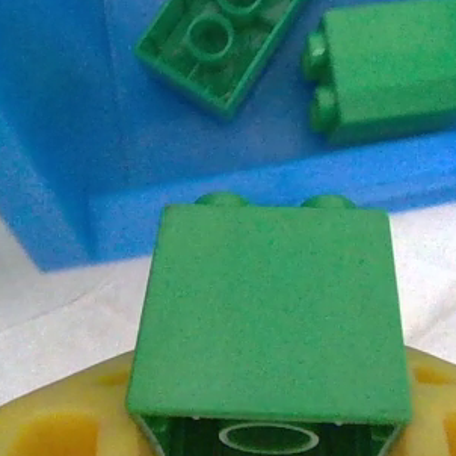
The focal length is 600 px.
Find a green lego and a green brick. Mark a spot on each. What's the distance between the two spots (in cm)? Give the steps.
Green lego: at (268, 378), depth ≈ 6.8 cm
Green brick: at (391, 64), depth ≈ 15.7 cm
Difference in the image plane ≈ 6.1 cm
Depth difference = 15.7 - 6.8 = 8.9 cm
Straight-line distance = √(difference in the image plane² + depth difference²) = √(6.1² + 8.9²) = 10.8 cm
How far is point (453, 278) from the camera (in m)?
0.186
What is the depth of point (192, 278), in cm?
7.6
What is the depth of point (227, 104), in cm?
16.4
